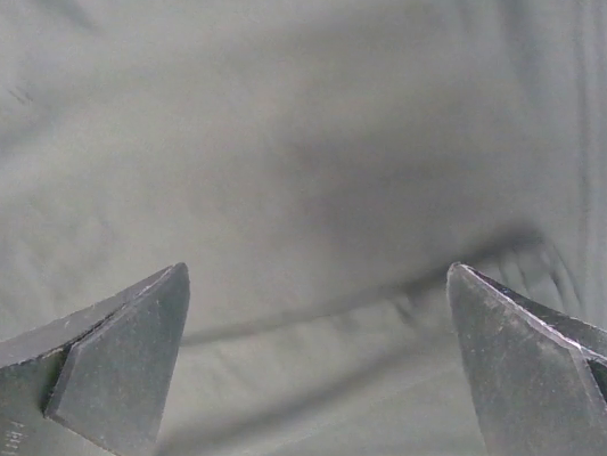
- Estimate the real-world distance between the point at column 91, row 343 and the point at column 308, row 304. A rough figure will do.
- Around 0.13 meters.
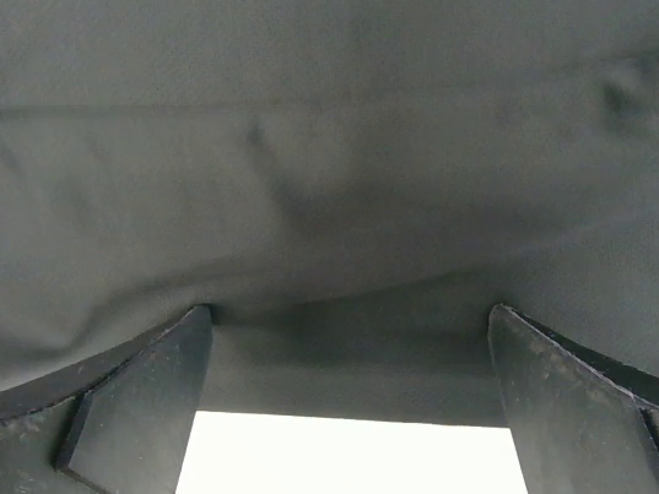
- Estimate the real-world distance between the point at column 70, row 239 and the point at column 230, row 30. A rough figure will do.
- Around 0.08 meters.
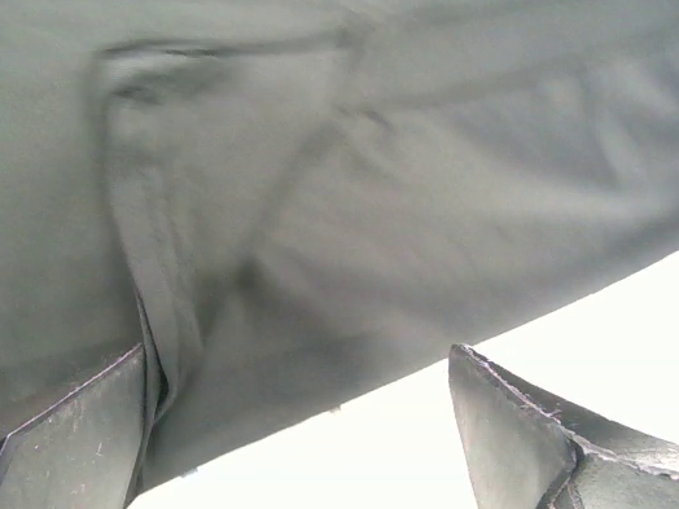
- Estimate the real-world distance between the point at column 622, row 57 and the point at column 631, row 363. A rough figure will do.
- Around 0.15 meters.
